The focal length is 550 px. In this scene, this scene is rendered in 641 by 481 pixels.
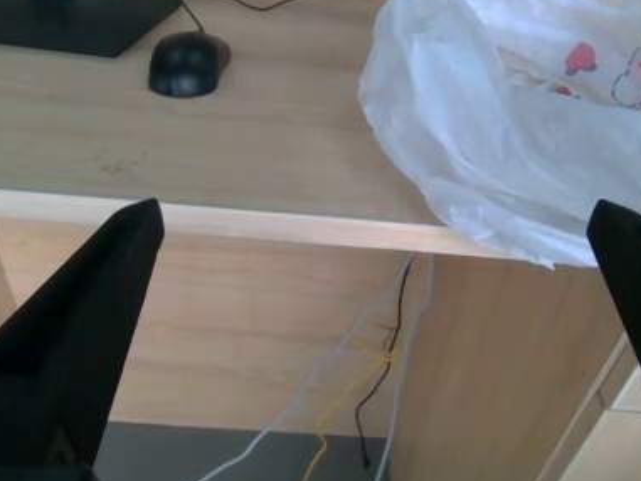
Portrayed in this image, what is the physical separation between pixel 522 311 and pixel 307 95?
323 millimetres

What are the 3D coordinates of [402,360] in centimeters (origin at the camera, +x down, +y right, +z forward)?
(23.7, 16.1, 108.2)

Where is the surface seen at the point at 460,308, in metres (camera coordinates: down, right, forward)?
(0.096, 0.197, 0.775)

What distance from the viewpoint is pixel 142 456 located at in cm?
119.8

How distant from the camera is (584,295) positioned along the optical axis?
18.01 inches

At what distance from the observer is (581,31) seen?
46.8cm

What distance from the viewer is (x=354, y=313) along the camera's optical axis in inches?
40.21

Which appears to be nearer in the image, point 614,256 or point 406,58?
point 614,256

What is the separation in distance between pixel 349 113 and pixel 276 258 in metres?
0.543

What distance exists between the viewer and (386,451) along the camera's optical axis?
47.03 inches

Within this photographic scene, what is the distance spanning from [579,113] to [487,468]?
539 millimetres

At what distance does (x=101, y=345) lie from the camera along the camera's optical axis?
97 mm

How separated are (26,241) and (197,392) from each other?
0.464 m

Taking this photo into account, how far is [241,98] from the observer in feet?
1.442

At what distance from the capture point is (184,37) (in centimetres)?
44.8

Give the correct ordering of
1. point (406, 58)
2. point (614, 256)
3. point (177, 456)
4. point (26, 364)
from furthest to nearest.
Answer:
1. point (177, 456)
2. point (406, 58)
3. point (614, 256)
4. point (26, 364)

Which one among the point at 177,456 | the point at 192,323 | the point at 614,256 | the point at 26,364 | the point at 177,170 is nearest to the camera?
the point at 26,364

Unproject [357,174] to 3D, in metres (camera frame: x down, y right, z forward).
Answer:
(-0.044, 0.024, 0.365)

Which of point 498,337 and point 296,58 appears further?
point 498,337

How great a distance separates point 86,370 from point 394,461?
116.1 cm

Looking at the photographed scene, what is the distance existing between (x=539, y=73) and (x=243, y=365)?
2.773 feet

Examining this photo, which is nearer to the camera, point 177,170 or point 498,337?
point 177,170

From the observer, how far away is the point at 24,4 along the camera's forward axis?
21.42 inches
